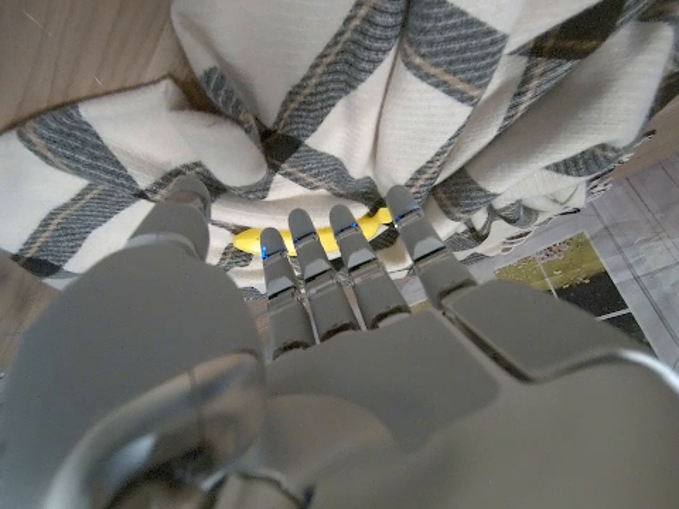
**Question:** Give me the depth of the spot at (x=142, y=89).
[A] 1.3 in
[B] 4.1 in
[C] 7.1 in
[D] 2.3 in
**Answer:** C

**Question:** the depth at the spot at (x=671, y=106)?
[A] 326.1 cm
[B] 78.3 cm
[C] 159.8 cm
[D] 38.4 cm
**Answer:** D

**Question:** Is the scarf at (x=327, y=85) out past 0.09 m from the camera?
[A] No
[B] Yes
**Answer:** B

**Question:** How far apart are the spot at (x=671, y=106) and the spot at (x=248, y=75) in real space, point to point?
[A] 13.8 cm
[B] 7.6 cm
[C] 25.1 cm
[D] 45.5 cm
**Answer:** D

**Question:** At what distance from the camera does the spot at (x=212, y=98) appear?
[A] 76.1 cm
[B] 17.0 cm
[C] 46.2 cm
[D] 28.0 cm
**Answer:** B

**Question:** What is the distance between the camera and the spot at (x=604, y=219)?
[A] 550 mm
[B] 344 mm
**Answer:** A

